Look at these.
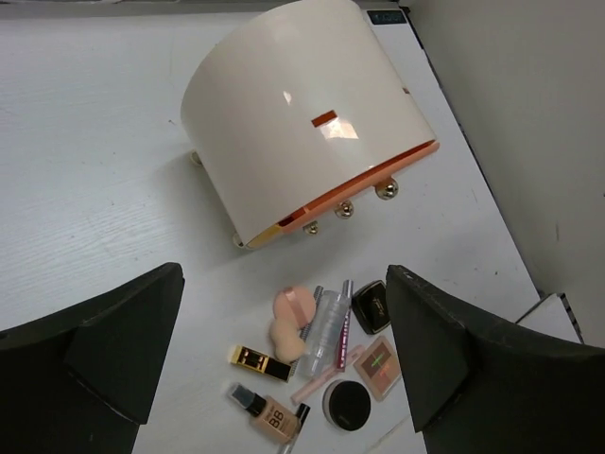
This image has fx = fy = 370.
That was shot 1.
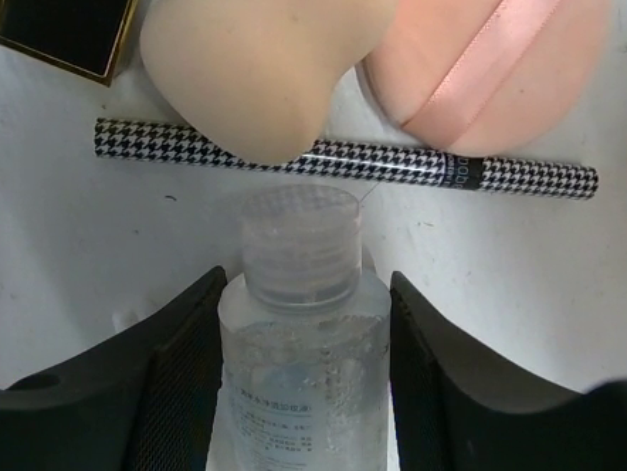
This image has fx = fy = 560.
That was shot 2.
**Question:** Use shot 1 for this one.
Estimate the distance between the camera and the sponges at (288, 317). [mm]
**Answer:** 498 mm

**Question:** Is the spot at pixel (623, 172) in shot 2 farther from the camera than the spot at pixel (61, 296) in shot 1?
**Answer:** no

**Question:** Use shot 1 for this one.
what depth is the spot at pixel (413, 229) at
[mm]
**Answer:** 658 mm

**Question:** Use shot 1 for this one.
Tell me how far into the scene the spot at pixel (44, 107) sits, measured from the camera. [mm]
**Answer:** 442 mm

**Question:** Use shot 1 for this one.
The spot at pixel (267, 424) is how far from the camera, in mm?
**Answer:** 437 mm

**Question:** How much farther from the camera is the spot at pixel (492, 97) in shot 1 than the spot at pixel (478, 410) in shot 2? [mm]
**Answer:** 736 mm

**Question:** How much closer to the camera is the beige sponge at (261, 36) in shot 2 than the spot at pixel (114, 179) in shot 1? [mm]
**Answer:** 357 mm

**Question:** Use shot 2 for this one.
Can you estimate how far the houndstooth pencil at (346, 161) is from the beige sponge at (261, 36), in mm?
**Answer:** 45 mm

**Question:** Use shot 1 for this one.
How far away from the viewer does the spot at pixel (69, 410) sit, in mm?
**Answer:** 78 mm

